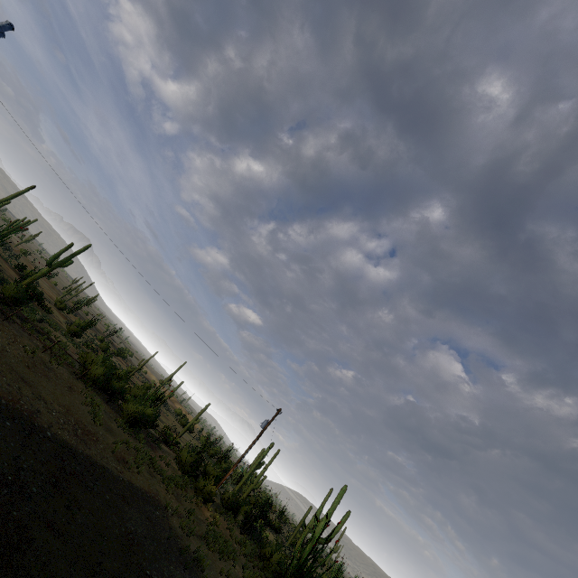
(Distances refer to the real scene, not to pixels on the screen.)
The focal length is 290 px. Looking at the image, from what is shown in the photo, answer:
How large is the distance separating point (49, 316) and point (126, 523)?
36.4 meters

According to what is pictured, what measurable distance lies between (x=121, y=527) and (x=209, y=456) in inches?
2248

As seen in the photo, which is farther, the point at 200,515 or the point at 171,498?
the point at 200,515

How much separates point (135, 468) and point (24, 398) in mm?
6989

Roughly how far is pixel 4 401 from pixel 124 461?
7.25m

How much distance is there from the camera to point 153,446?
2081 centimetres

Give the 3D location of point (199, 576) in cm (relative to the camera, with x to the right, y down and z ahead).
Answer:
(-343, 1097, 1102)

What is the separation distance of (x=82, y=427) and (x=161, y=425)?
92.7 ft

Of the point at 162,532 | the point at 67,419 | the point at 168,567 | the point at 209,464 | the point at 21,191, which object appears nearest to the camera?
the point at 168,567

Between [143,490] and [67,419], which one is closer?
[67,419]

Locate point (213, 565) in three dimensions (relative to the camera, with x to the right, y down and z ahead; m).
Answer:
(-3.43, 12.60, 13.16)

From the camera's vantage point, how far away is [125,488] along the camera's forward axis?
38.4 feet

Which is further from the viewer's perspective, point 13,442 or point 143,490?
point 143,490

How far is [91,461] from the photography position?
10.9m

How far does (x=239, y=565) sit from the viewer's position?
1639 cm

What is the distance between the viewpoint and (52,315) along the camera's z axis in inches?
1560

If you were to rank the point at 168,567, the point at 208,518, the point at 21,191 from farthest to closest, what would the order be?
1. the point at 21,191
2. the point at 208,518
3. the point at 168,567

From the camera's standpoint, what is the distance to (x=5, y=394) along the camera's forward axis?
9203mm

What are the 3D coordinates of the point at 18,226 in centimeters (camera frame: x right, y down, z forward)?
(-4507, -1046, 4816)

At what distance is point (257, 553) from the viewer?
20766mm

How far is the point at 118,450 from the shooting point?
1453cm

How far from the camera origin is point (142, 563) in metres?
8.37

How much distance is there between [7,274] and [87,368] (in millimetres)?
29525
